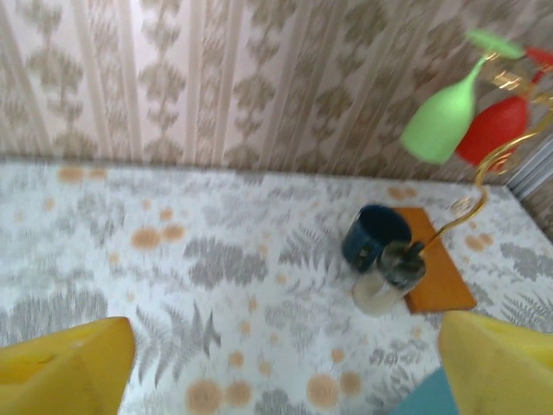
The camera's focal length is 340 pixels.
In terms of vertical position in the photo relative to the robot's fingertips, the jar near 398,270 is further up.
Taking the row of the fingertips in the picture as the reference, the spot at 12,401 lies below it.
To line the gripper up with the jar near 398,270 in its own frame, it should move 15.3 cm to the right and 19.3 cm down.
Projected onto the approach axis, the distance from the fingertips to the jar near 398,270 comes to 29.0 cm.
